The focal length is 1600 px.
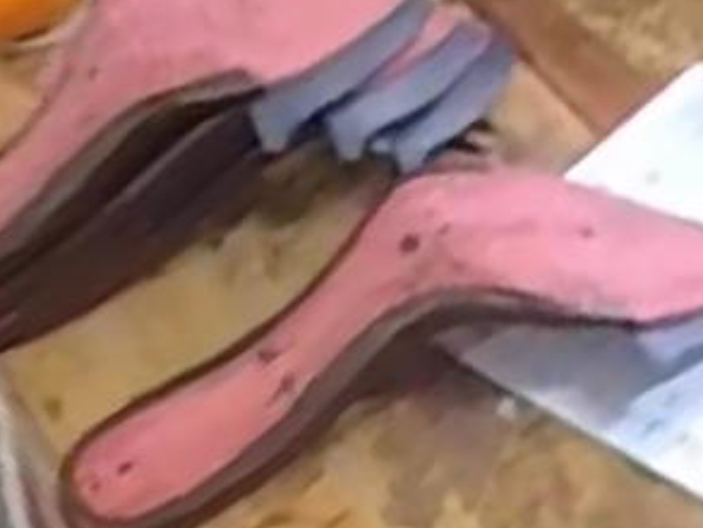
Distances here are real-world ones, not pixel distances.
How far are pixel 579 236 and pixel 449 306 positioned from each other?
5.2 centimetres

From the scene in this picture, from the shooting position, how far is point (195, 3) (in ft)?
1.847

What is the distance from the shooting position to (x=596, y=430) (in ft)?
1.685

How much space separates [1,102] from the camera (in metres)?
0.685

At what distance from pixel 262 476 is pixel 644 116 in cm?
21.8

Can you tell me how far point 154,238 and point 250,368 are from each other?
8.0 cm

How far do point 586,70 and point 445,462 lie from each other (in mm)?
216

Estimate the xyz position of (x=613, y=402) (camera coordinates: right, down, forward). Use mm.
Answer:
(87, 46, 526)

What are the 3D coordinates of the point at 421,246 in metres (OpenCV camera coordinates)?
(0.022, -0.006, 0.510)

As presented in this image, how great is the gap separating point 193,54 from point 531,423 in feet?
0.546

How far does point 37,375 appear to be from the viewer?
1.832ft

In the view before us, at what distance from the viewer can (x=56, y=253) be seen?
562mm

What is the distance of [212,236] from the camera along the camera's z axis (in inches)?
23.73

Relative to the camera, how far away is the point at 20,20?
2.272 ft

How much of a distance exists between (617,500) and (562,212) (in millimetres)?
97

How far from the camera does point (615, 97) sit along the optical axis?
0.645 m

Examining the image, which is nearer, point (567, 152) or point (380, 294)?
point (380, 294)

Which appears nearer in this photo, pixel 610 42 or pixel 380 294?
pixel 380 294

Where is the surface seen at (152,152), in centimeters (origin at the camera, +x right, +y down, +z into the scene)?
(-6.6, -3.7, 55.0)

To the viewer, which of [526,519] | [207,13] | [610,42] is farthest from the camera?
[610,42]

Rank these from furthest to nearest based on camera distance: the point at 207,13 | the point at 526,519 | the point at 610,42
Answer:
the point at 610,42
the point at 207,13
the point at 526,519

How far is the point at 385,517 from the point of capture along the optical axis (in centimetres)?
50.2

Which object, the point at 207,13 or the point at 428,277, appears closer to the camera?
the point at 428,277
